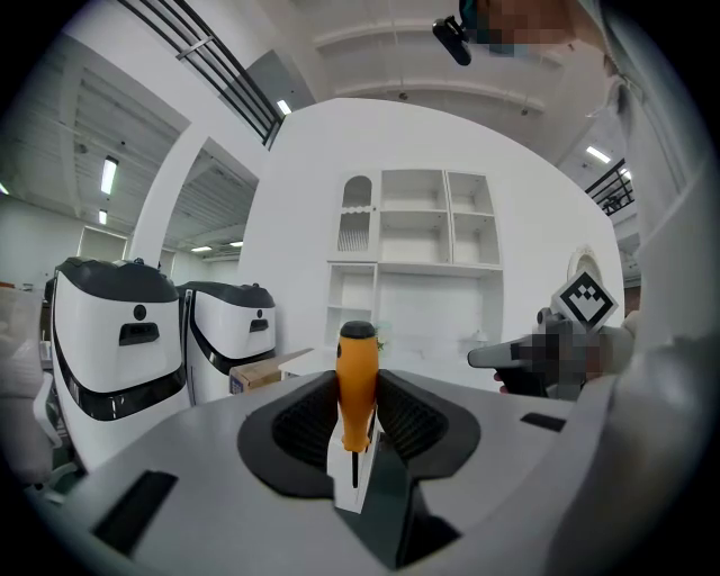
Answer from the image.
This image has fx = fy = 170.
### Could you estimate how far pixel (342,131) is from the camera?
4.5 ft

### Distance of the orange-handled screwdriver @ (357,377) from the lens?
0.3 ft

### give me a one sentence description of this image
A fisheye view of a gripper's black fingers holding a screwdriver upright in a bright white room, with white shelving straight ahead, two black-and-white machines on the left and another handheld device with a patterned marker on the right.

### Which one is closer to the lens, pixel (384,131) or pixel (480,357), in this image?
pixel (480,357)

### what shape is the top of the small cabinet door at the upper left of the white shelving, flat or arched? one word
Arched

